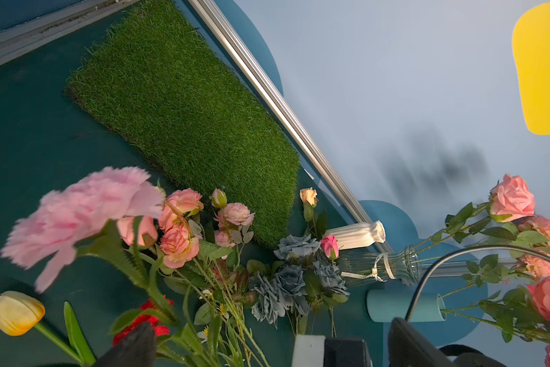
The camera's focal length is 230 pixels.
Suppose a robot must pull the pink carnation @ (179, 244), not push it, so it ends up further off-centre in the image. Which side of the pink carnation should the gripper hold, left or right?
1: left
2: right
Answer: 1
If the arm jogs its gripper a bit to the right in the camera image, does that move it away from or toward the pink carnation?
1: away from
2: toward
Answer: 1
